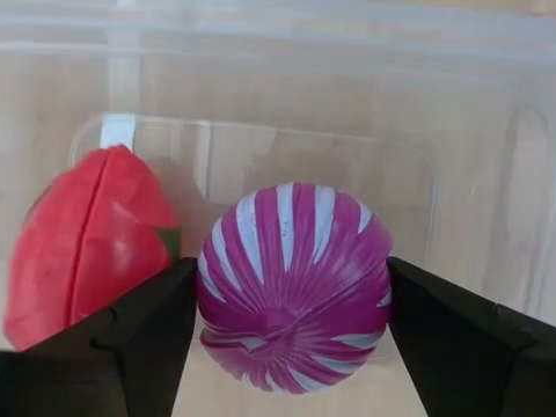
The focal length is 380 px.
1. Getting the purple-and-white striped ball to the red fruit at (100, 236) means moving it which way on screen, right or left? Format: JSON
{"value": "left"}
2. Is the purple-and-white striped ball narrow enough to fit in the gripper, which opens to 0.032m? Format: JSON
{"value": false}
